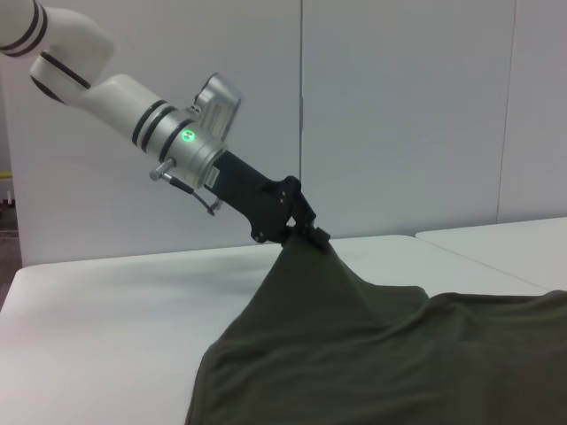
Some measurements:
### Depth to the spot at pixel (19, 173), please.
717mm

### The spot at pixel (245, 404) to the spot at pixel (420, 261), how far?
447mm

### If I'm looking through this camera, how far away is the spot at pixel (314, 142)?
856mm

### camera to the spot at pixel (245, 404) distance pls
381mm

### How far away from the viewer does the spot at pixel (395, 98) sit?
888mm

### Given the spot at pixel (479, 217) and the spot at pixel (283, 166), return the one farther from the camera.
The spot at pixel (479, 217)

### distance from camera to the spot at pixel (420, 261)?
766mm

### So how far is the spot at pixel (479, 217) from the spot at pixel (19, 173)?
768mm

